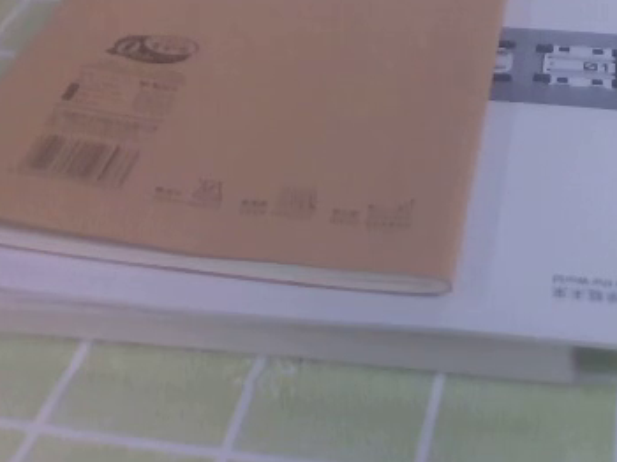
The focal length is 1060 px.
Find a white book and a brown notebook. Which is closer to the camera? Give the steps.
White book: pixel (602, 242), depth ≈ 28.9 cm
Brown notebook: pixel (252, 92), depth ≈ 32.2 cm
Compare the depths: 28.9 < 32.2
Closer: white book
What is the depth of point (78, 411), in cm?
27.0
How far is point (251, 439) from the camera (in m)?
0.263
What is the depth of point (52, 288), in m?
0.272
